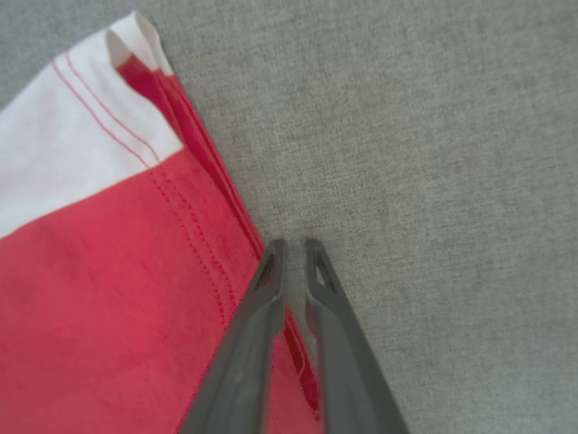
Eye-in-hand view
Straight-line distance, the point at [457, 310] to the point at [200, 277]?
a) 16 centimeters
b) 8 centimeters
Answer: b)
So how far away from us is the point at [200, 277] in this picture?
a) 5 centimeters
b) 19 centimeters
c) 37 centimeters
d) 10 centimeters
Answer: d)
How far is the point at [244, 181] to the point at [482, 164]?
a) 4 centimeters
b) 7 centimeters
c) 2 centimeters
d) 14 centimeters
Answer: b)
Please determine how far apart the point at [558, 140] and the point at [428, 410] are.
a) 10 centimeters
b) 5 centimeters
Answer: a)
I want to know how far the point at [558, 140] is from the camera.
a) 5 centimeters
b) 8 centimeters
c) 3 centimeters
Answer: b)
